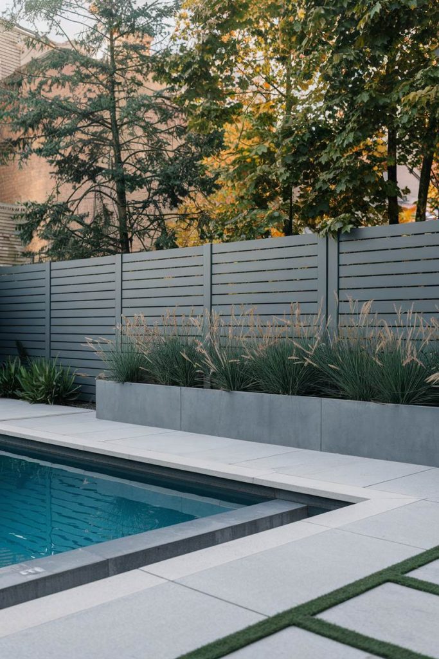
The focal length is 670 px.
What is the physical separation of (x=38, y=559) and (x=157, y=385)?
14.1ft

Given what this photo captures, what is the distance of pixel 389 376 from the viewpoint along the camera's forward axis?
5.41 m

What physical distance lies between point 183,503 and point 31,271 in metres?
7.41

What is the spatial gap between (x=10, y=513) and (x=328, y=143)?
7117mm

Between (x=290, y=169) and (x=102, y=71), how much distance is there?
7.19m

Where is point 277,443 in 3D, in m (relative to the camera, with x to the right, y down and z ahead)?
(0.54, 1.04, 6.16)

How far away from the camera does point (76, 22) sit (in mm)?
15438

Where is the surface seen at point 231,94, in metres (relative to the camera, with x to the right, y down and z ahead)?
(0.21, -4.13, 11.80)

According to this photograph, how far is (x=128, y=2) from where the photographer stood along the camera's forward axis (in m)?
15.1

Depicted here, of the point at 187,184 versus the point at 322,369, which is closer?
the point at 322,369

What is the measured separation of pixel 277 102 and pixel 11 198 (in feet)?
43.0

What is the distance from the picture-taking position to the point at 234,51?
11141 millimetres

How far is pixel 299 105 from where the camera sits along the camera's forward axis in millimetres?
10805

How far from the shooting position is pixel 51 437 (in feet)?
20.9

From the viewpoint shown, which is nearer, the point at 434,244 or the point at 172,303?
the point at 434,244

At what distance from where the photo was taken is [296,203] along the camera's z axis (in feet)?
36.3

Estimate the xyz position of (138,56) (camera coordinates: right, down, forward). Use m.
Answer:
(-1.83, -6.18, 15.23)

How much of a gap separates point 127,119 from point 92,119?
1038 mm

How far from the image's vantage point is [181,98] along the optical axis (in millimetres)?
11469

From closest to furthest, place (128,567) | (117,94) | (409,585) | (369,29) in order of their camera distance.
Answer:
(409,585) → (128,567) → (369,29) → (117,94)

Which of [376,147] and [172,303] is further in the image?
[376,147]

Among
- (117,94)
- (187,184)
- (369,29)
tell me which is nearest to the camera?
(369,29)

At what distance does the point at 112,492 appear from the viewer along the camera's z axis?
501 centimetres
